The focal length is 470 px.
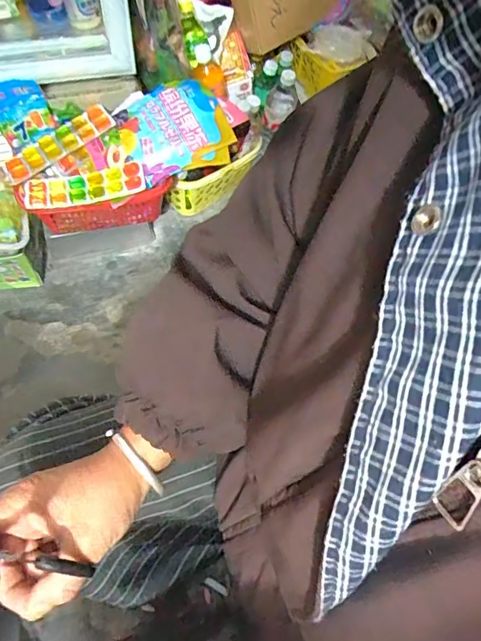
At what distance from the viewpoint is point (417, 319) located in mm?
156

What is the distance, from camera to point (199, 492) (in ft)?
1.315

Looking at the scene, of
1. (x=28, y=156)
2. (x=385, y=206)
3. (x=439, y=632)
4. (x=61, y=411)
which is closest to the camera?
(x=439, y=632)

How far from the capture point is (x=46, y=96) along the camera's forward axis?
0.822 m

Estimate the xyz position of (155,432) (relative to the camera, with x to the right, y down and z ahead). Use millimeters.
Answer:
(-58, 77, 318)

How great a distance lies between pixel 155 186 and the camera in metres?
0.829

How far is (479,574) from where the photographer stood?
144mm

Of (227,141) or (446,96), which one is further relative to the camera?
(227,141)

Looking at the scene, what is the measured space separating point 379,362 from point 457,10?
11.4cm

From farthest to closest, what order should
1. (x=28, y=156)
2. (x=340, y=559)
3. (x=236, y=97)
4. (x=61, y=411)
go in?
(x=236, y=97) > (x=28, y=156) > (x=61, y=411) > (x=340, y=559)

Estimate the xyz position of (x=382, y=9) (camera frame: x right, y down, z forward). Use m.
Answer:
(0.295, -0.644, 1.005)

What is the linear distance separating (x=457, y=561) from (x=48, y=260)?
934 millimetres

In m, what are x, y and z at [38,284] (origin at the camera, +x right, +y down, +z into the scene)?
(-0.400, -0.070, 0.923)

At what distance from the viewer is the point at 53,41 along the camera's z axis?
2.694 feet

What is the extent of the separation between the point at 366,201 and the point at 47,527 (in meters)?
0.264

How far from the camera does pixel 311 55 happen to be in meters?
0.994

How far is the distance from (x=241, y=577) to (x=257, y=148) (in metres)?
0.875

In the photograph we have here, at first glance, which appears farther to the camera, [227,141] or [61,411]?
[227,141]

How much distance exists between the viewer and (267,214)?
33.1 centimetres

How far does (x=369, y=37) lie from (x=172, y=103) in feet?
1.566

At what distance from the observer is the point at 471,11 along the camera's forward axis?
0.147m

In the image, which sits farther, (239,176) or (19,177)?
(239,176)

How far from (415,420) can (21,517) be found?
0.250 meters
